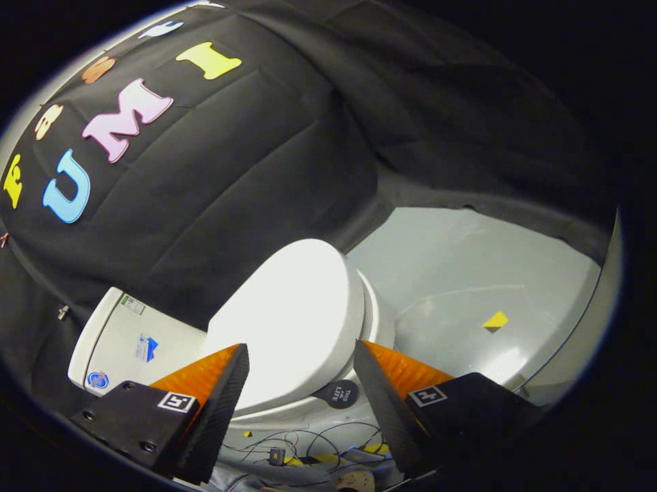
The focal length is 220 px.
Give me the range from the camera to the spot at (380, 188). Answer in a sentence.
The spot at (380, 188) has a depth from the camera of 41.6 in.
The spot at (138, 357) vs the spot at (191, 187): is the first one farther from the camera?
nope
In terms of depth, which comes first from the camera: the spot at (432, 153) or the spot at (345, 226)? Answer in a sentence.
The spot at (432, 153) and the spot at (345, 226) differ in depth, and the closer of them is the spot at (432, 153).
How far back from the lens is the spot at (447, 159)? Answer in a sentence.
The spot at (447, 159) has a depth from the camera of 26.6 in.
From where this photo was taken, how far away is the spot at (127, 227)? Tell me briefly.
The scene depth at the spot at (127, 227) is 23.8 in.
From the spot at (447, 159), how far is the spot at (345, 226)? Answer in a sentence.
distance from the spot at (447, 159) to the spot at (345, 226) is roughly 22.6 in
